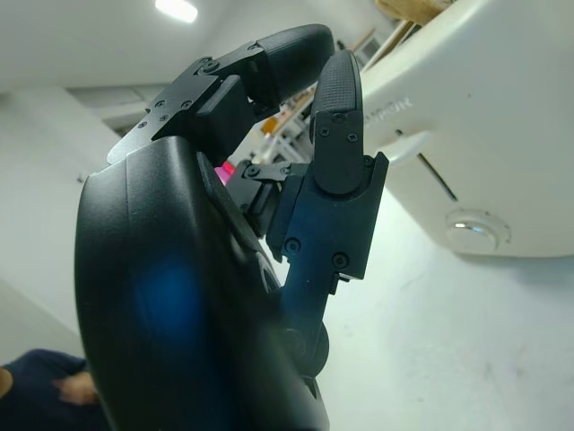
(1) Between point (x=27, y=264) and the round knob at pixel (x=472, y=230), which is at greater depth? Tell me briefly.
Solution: Probably point (x=27, y=264).
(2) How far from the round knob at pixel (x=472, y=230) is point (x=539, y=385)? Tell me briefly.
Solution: That's roughly 9.0 cm.
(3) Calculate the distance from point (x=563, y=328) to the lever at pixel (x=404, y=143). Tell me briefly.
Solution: Around 14.0 cm.
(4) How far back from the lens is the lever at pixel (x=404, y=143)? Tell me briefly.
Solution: Looks like 15.6 cm.
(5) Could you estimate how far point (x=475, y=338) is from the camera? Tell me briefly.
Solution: Roughly 17.8 cm from the viewpoint.
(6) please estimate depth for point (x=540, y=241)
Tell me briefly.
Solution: Roughly 16.1 cm from the viewpoint.
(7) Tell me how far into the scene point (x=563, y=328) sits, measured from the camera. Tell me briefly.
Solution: About 14.6 cm.
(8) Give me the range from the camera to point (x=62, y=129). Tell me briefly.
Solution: Looks like 202.7 cm.
